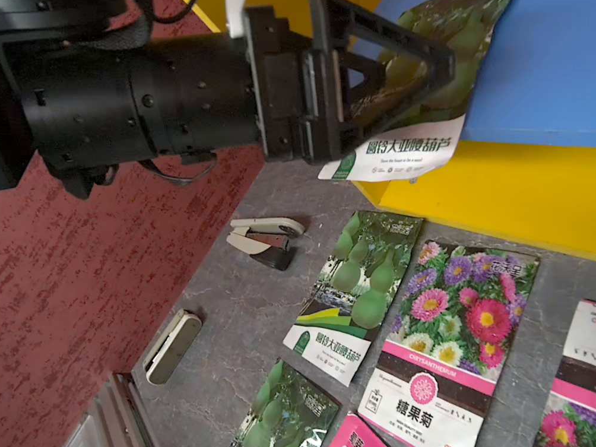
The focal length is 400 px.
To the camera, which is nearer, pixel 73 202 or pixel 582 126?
pixel 582 126

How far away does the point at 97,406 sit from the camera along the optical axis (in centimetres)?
70.1

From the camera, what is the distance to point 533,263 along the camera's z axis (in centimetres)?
31.1

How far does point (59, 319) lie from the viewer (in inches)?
26.41

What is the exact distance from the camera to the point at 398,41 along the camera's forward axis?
0.619 feet

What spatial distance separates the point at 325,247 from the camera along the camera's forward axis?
507mm

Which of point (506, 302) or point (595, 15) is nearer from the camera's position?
point (595, 15)

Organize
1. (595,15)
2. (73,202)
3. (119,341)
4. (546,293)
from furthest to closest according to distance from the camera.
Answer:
1. (119,341)
2. (73,202)
3. (546,293)
4. (595,15)

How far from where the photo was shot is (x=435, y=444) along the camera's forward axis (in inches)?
11.54

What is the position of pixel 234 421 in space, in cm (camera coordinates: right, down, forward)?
(-7.2, 21.4, 46.1)

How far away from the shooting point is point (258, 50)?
0.19 m

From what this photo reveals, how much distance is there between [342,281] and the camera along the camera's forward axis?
453mm

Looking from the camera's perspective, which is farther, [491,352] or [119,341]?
[119,341]

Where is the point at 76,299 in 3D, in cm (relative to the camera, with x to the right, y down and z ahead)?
(-35.4, 11.7, 68.0)

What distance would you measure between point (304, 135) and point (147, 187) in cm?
57.7

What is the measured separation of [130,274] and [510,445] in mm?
634

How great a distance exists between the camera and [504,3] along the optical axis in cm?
26.5

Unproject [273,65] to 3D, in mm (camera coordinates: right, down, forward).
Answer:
(-10, -67, 187)

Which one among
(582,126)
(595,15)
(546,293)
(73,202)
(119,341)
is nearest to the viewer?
(582,126)

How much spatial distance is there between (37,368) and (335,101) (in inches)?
27.71

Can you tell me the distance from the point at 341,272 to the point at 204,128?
28.5 cm

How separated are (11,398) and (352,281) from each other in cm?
58.4

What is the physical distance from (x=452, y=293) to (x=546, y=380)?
102mm
